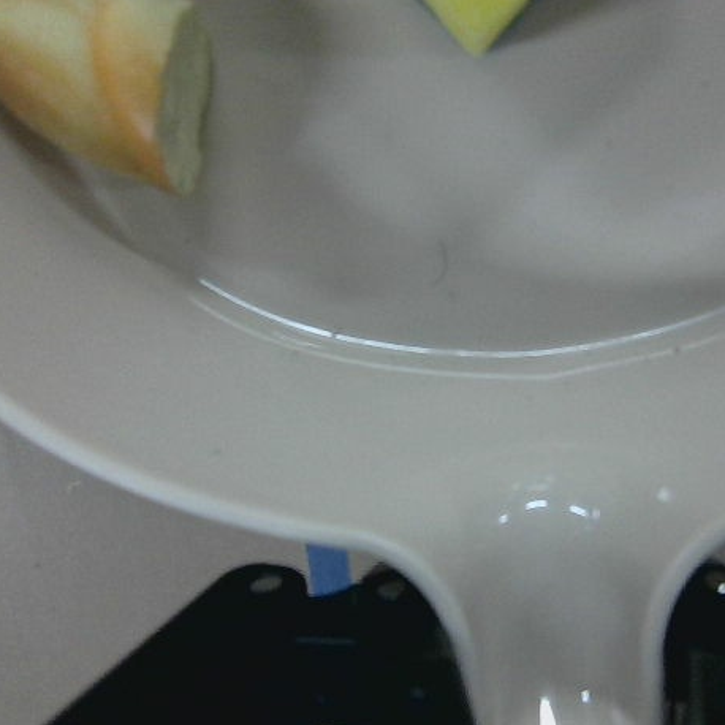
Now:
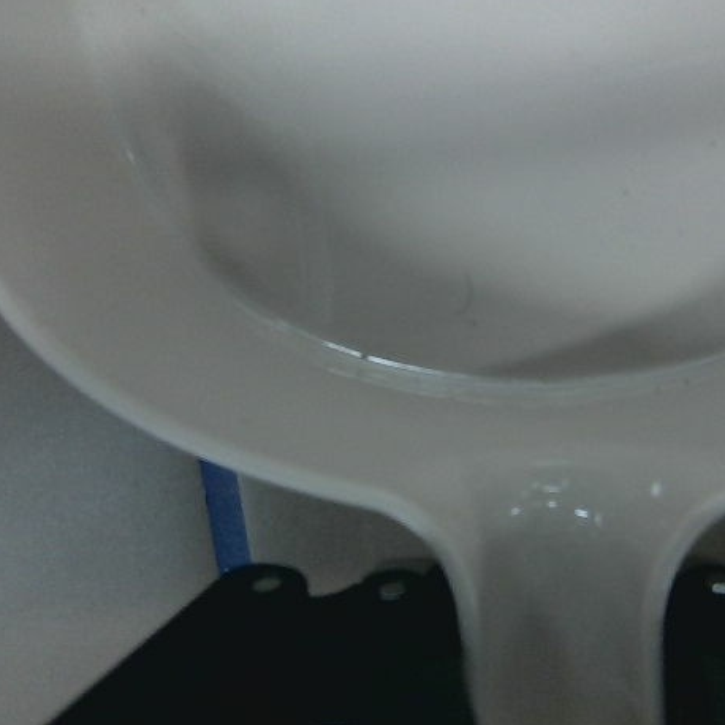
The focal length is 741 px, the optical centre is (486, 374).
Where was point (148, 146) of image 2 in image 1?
out of view
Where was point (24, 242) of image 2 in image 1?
out of view
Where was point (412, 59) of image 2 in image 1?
out of view
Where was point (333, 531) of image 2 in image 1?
out of view
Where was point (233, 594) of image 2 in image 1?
on the gripper
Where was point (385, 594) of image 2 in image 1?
on the gripper
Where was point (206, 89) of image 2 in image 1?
out of view
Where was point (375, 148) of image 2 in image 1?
out of view
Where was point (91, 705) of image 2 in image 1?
on the gripper
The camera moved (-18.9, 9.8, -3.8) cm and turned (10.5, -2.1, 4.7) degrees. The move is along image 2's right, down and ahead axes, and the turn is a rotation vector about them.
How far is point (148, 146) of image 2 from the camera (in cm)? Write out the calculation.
Same point in image 1: out of view, so can't triangulate
Estimated depth ≈ 16.4 cm
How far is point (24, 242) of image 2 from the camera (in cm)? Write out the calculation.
Same point in image 1: out of view, so can't triangulate
Estimated depth ≈ 14.2 cm
